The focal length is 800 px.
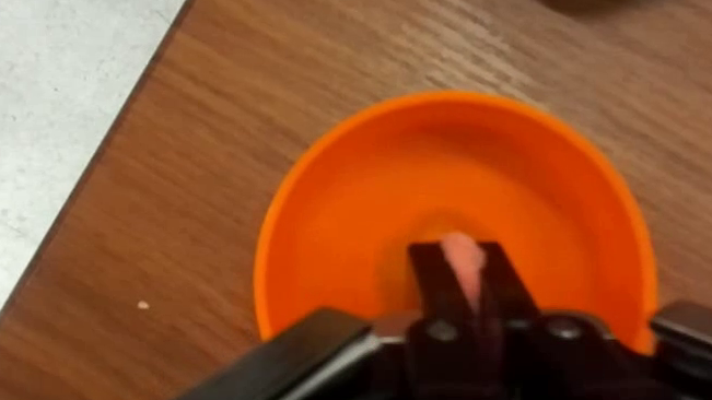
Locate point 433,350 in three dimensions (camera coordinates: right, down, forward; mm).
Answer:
(12, 23, 123)

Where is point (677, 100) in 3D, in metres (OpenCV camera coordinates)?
(0.085, -0.026, 0.217)

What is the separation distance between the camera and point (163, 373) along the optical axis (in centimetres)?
21.4

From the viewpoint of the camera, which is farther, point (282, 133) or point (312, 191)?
point (282, 133)

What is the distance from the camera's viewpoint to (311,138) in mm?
221

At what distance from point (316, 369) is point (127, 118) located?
13.4cm

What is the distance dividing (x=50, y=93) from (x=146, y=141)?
0.879 meters

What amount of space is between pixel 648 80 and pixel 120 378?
16.3 cm

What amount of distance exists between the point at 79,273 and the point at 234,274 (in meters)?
0.043

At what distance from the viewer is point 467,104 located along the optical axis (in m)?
0.187

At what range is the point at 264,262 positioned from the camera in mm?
183

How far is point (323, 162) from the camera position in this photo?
18.8 cm

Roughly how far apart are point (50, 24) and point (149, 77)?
90.3 cm

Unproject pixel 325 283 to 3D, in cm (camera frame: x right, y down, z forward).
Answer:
(-0.8, 2.1, 20.0)

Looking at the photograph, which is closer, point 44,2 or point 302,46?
point 302,46

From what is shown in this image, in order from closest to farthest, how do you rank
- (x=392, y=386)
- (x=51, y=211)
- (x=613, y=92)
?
(x=392, y=386) < (x=613, y=92) < (x=51, y=211)

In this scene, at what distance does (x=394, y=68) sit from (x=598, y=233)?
2.82 inches

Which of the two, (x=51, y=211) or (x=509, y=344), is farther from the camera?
(x=51, y=211)

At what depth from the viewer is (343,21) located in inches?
8.90

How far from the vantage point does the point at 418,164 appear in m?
0.202

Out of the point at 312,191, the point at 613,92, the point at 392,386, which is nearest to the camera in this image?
the point at 392,386

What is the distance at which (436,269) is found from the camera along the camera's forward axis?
0.513ft

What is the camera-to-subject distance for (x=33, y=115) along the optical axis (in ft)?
3.351
